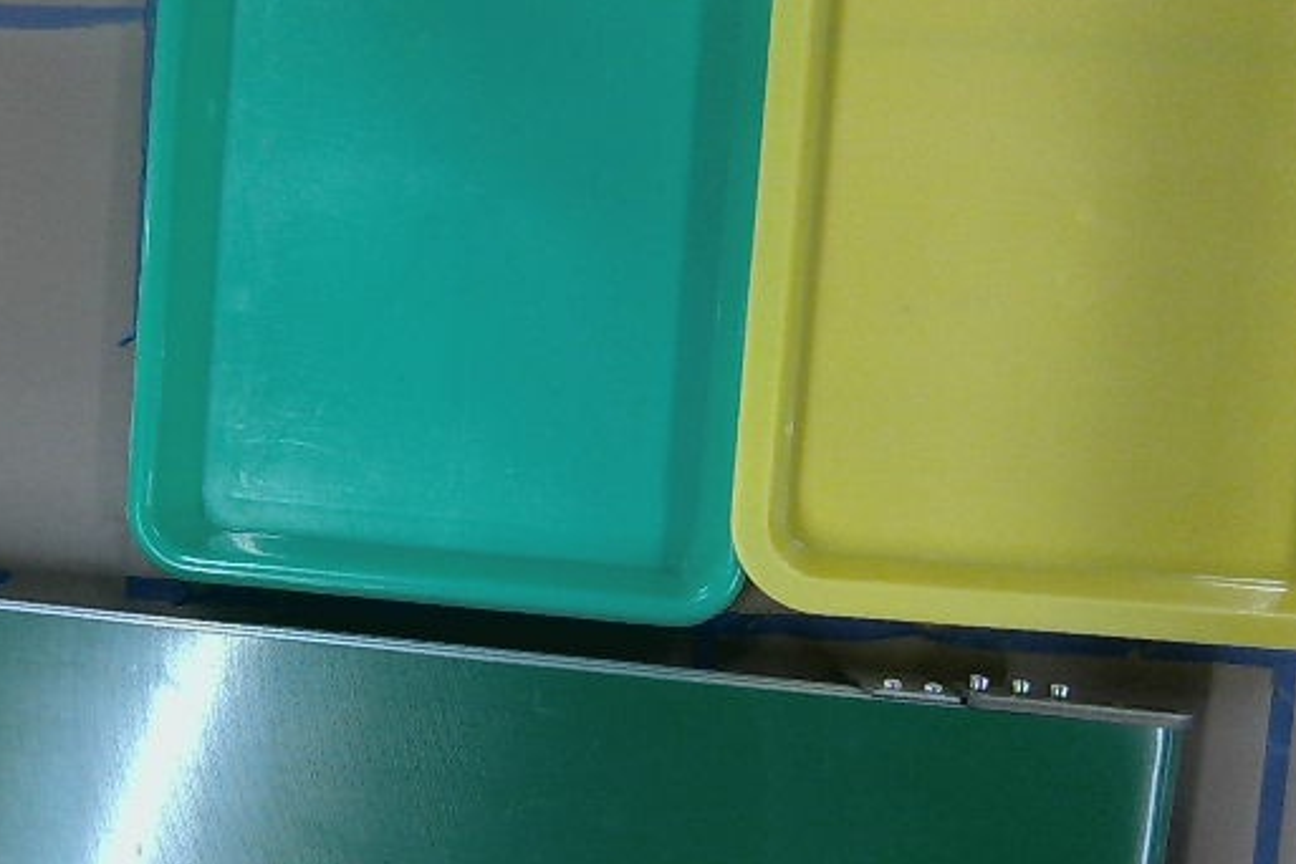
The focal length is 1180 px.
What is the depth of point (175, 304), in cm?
47.6
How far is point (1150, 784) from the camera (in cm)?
41.5
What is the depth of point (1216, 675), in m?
0.481
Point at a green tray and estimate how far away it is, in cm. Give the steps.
Location: (450, 205)
Endpoints: (144, 270), (745, 302)
Apparent size = sqrt((745 - 144)^2 + (302 - 270)^2) = 602 px
Physical size ≈ 24.1 cm
Distance = focal length * physical size / apparent size = 1180 * 24.1 / 602 = 47.2 cm
